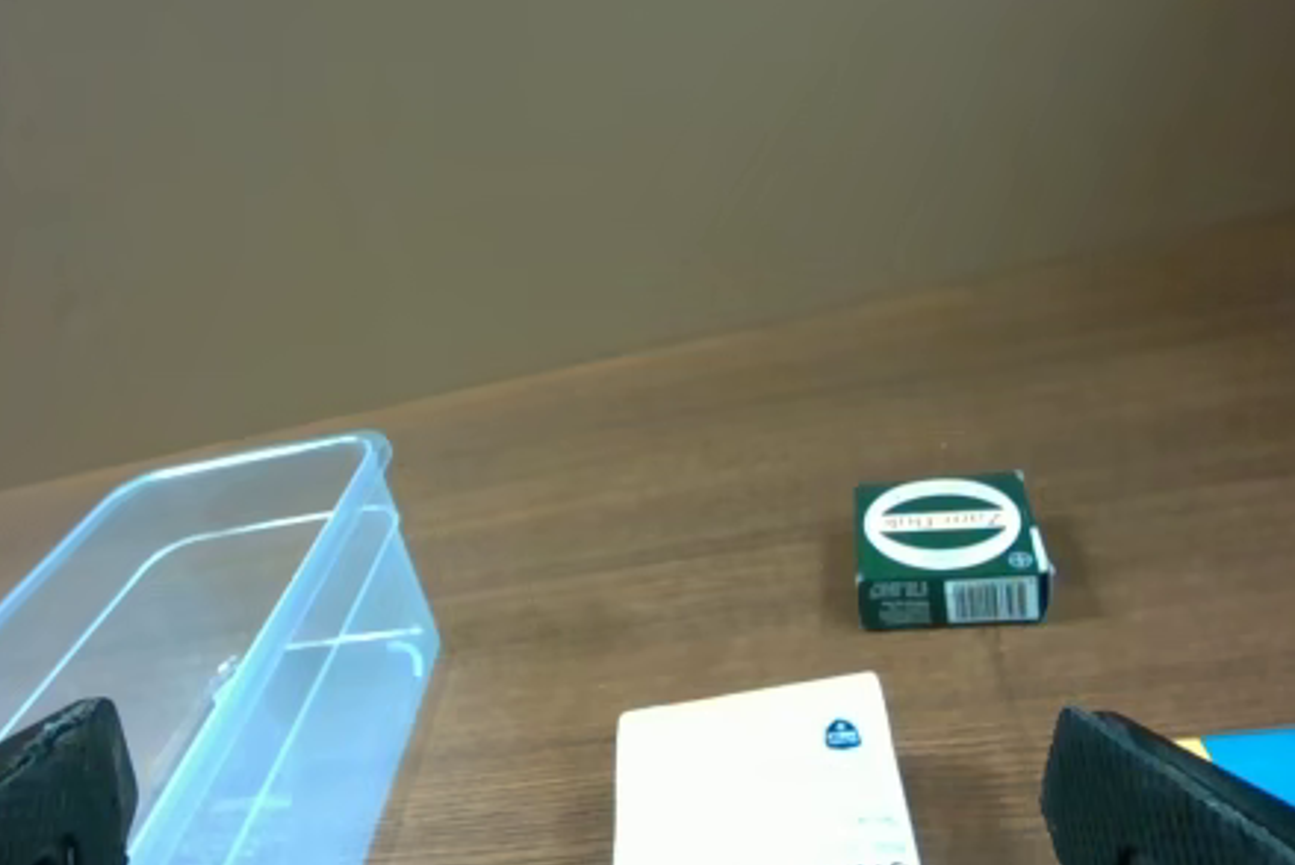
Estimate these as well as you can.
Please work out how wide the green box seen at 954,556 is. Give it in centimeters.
Something like 6.5 centimeters.
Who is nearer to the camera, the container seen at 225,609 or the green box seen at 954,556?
Going with the green box.
